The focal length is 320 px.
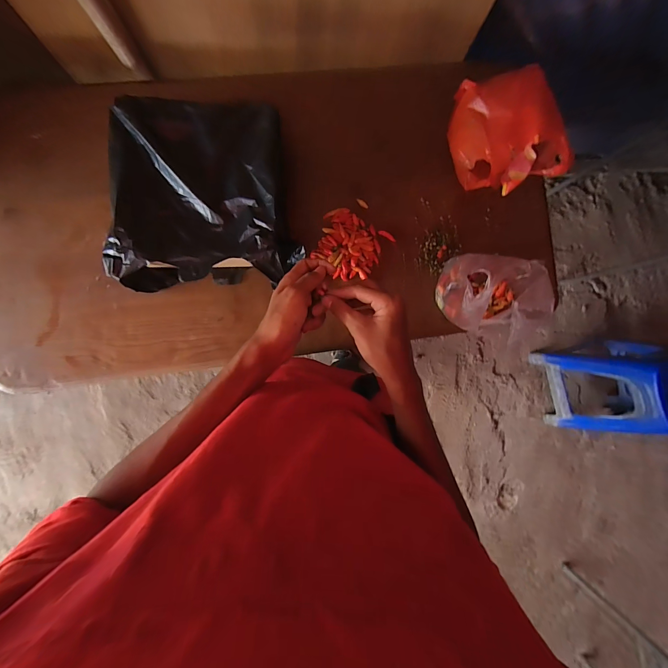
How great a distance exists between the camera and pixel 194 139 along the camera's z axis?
566 millimetres

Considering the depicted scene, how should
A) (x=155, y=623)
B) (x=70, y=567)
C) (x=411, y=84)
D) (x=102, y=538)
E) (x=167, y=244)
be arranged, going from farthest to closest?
(x=411, y=84) > (x=167, y=244) > (x=102, y=538) > (x=70, y=567) > (x=155, y=623)

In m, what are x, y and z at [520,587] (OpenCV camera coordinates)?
(0.849, 1.153, 1.463)

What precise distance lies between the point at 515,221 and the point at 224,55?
76.2 cm

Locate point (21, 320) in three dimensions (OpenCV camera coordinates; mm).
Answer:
(-625, -27, 643)

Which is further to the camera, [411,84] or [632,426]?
[632,426]

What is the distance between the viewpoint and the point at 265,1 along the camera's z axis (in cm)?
65.6

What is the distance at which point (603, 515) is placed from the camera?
1.497 m

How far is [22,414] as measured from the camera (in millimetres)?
1266

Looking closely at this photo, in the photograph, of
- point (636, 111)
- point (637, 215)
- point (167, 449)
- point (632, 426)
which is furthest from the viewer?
point (637, 215)

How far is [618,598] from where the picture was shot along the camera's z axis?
143.0 centimetres

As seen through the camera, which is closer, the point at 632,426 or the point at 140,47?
the point at 140,47

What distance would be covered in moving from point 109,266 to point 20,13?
22.04 inches

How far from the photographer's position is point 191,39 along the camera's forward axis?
0.689 metres

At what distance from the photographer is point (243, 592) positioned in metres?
0.156

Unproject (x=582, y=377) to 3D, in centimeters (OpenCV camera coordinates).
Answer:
(114.4, 19.9, 148.3)

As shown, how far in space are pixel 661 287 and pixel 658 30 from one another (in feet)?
3.434

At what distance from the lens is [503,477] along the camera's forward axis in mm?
1472

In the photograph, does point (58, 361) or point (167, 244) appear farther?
point (58, 361)

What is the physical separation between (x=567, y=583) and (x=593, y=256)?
1514 millimetres

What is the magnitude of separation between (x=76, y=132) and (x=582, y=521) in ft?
7.493

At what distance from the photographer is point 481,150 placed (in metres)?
0.610

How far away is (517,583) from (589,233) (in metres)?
1.656
